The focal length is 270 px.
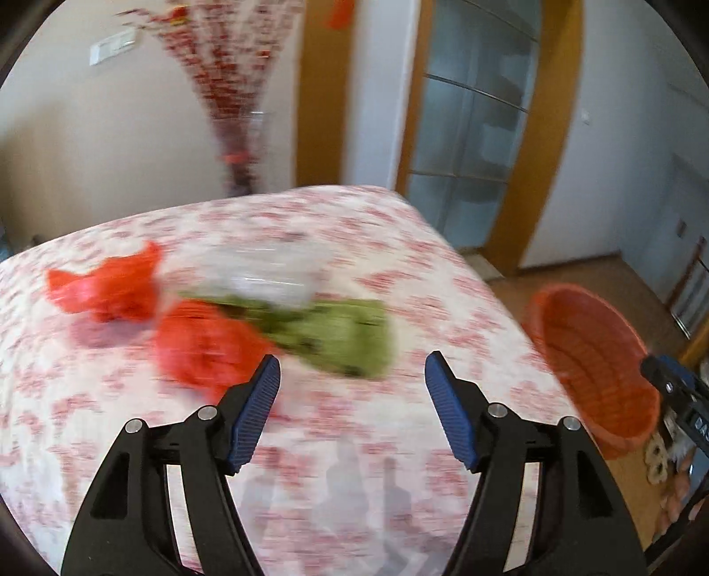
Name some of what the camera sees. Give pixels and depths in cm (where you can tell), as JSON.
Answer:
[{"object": "flowered worktop", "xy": [133, 399], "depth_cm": 14.8}, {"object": "orange basket", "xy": [590, 355]}]

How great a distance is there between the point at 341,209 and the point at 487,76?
1.318 meters

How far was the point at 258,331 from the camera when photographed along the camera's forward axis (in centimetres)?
20.7

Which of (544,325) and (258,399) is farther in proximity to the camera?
(544,325)

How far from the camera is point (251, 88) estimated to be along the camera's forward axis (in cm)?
39.1

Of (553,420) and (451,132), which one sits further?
(451,132)

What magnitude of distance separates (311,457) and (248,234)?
28.2 centimetres

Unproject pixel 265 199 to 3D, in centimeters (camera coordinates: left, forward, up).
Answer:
(14.7, 42.3, 14.8)

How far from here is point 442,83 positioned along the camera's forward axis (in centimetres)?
96.7

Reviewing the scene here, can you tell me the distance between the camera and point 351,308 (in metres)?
0.226

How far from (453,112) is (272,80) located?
918 mm

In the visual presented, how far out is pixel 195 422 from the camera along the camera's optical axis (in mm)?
65

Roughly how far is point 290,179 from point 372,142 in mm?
299

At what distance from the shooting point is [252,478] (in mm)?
130

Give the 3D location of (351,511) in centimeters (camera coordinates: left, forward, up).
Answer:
(0.1, 12.2, -13.2)

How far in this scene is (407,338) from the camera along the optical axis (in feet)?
0.759

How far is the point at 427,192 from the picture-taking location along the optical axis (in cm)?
136.7

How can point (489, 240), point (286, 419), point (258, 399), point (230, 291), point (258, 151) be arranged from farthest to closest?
point (489, 240) > point (258, 151) > point (230, 291) > point (286, 419) > point (258, 399)
